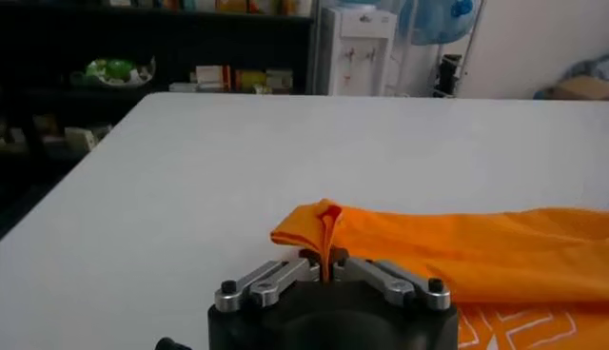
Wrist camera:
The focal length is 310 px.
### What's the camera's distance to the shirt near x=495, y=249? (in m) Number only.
0.28

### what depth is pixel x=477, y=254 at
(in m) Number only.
0.27

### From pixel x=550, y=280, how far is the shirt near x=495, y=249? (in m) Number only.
0.04

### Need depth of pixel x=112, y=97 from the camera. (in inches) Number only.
59

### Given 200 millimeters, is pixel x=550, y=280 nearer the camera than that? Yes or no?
No

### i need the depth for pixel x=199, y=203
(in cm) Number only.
32

